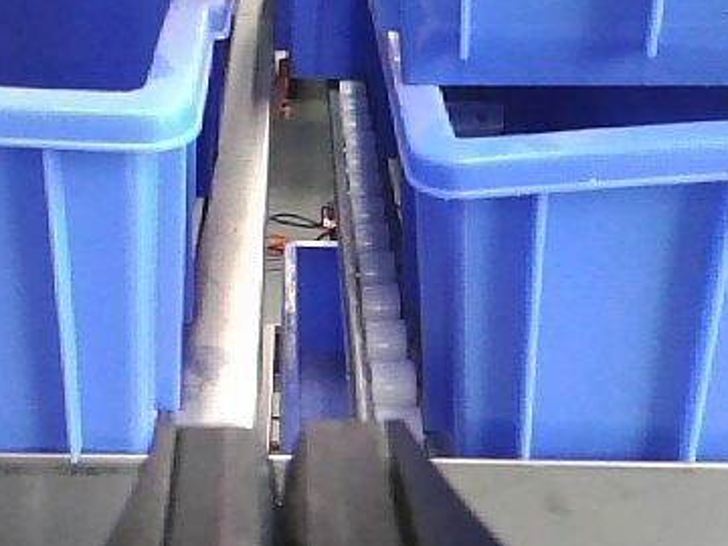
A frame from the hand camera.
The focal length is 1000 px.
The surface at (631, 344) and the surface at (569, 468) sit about 61 millimetres from each other.
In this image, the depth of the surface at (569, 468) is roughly 426 millimetres.
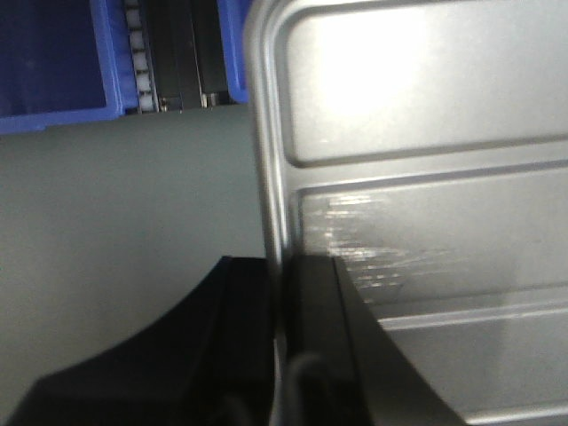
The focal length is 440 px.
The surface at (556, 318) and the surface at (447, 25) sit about 95 millimetres from each other.
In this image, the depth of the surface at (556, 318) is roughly 136 millimetres.
